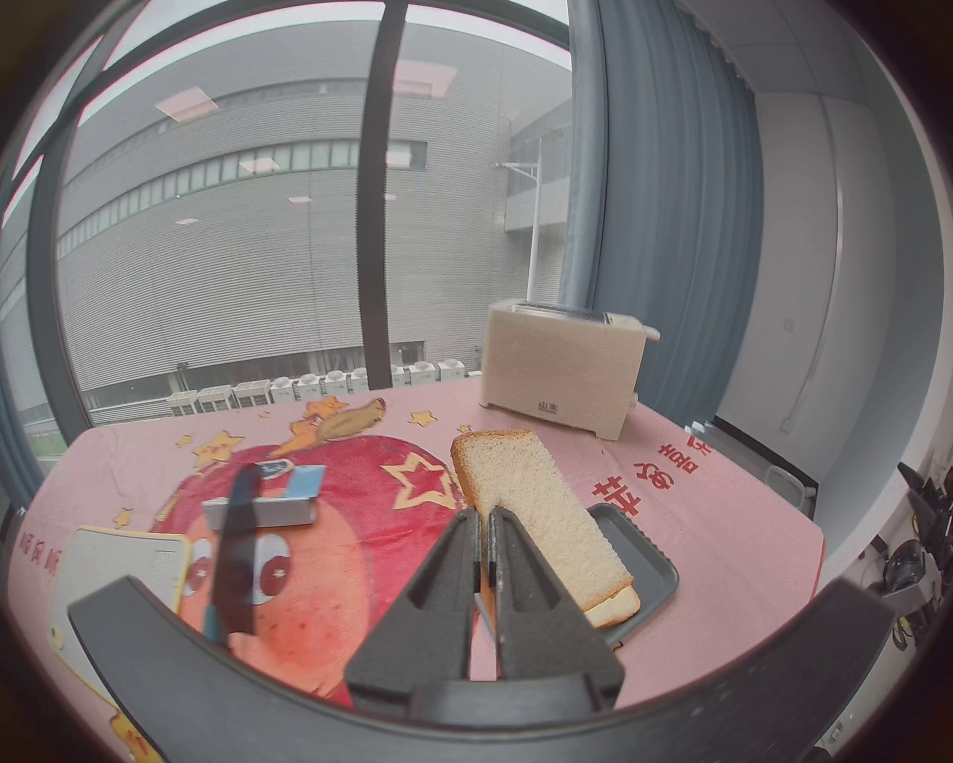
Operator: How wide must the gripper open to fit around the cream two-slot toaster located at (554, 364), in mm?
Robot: 217
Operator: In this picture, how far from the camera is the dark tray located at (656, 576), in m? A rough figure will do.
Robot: 0.15
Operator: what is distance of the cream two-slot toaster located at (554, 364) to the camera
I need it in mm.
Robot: 350
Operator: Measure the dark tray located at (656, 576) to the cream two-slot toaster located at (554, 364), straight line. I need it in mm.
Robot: 269
